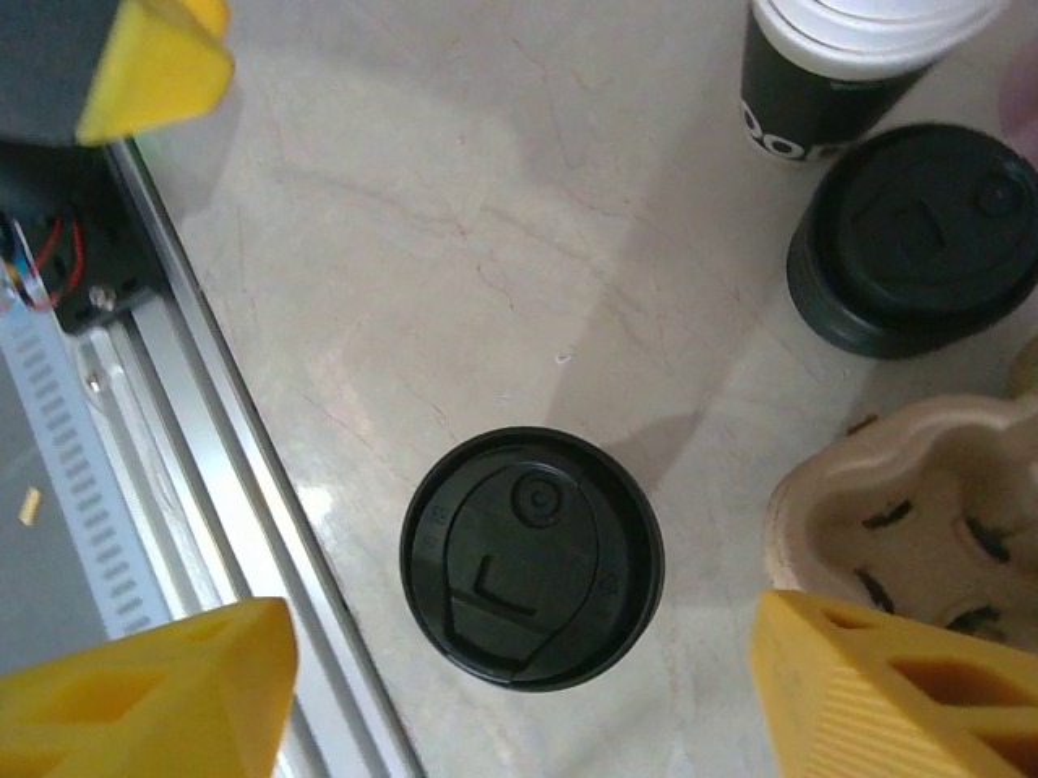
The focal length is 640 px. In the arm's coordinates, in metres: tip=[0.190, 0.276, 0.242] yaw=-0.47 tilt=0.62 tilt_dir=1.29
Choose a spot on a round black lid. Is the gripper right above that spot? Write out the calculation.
Round black lid: pixel (531, 547)
Going straight down, the gripper lands at: (568, 553)
Offset right in the image ≈ -0.011 m
Offset up in the image ≈ 0.001 m
Image right, in the arm's axes = (cos(yaw), sin(yaw)) = (cos(-0.47), sin(-0.47)) = (0.892, -0.453)
Image up, in the arm's axes = (-sin(yaw), cos(yaw)) = (0.453, 0.892)
Move = offset right · image right + offset up · image up = -0.011 · (0.892, -0.453) + 0.001 · (0.453, 0.892) = (-0.009, 0.006) m
Target = tip + move = (0.190, 0.276) + (-0.009, 0.006) = (0.181, 0.282) m
Distance to move = √((-0.009)² + 0.006²) = 0.011 m
Lined up (within 0.02 m)? 0.011 < 0.02, so yes
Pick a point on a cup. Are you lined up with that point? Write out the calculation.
Cup: pixel (827, 64)
Going straight down, the gripper lands at: (568, 553)
Offset right in the image ≈ 0.096 m
Offset up in the image ≈ 0.167 m
Image right, in the arm's axes = (cos(yaw), sin(yaw)) = (cos(-0.47), sin(-0.47)) = (0.892, -0.453)
Image up, in the arm's axes = (-sin(yaw), cos(yaw)) = (0.453, 0.892)
Move = offset right · image right + offset up · image up = 0.096 · (0.892, -0.453) + 0.167 · (0.453, 0.892) = (0.161, 0.105) m
Target = tip + move = (0.190, 0.276) + (0.161, 0.105) = (0.351, 0.381) m
Distance to move = √(0.161² + 0.105²) = 0.192 m
Lined up (within 0.02 m)? 0.192 ≥ 0.02, so no
